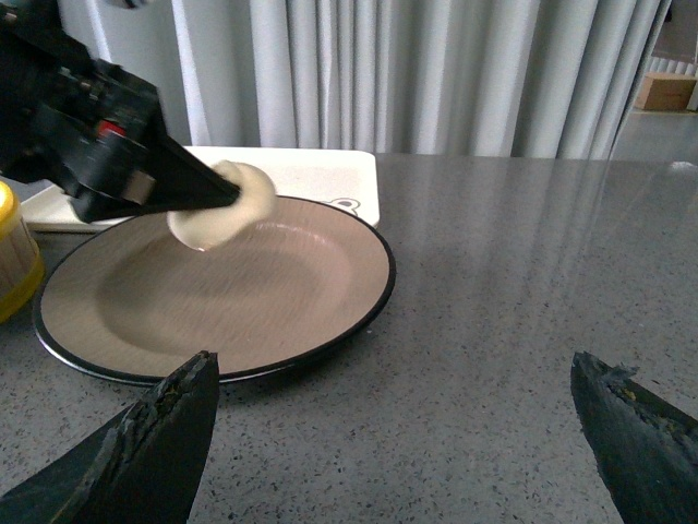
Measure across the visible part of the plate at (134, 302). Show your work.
Actual size ≈ 20.7 cm
Edge pixels: (35, 319), (393, 271)
Size in the image = √((393 − 35)² + (319 − 271)²) = 361 px
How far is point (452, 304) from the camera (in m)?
0.34
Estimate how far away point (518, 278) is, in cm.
37.4
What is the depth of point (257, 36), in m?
0.61
